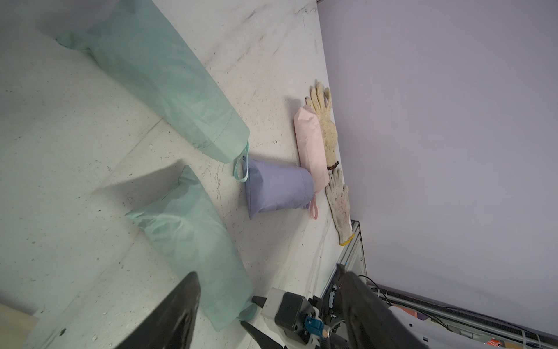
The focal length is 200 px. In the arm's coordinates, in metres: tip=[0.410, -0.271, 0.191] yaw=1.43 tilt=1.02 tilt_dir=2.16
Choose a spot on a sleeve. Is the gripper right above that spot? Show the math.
Sleeve: pixel (187, 236)
Where the gripper would land: (156, 243)
Error right in the picture ≈ 0.023 m
Error up in the picture ≈ 0.004 m
Picture right, in the arm's axes = (cos(yaw), sin(yaw)) = (cos(1.43), sin(1.43)) = (0.140, 0.990)
Picture up, in the arm's axes = (-sin(yaw), cos(yaw)) = (-0.990, 0.140)
Move = error right · picture right + error up · picture up = 0.023 · (0.140, 0.990) + 0.004 · (-0.990, 0.140) = (-0.001, 0.023) m
New position = tip + move = (0.410, -0.271) + (-0.001, 0.023) = (0.409, -0.248) m
Length of the move = √((-0.001)² + 0.023²) = 0.023 m
Lined up (within 0.02 m)? 0.023 ≥ 0.02, so no
